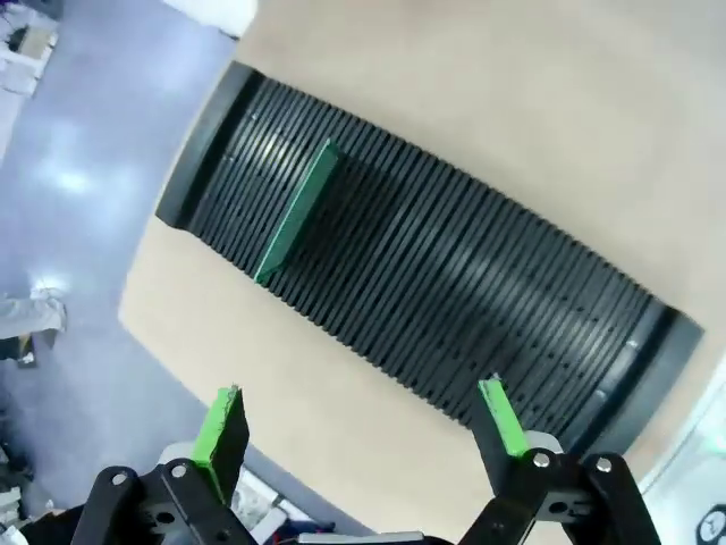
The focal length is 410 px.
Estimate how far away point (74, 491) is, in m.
1.890
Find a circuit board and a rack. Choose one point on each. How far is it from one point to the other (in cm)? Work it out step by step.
Circuit board: pixel (297, 210), depth ≈ 33.1 cm
Rack: pixel (454, 294), depth ≈ 32.3 cm
Offset across the image ≈ 14.4 cm
Depth offset = 33.1 - 32.3 = 0.8 cm
Total distance = √(offset across the image² + depth offset²) = √(14.4² + 0.8²) = 14.4 cm
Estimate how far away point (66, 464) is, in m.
1.877
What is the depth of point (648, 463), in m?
0.290
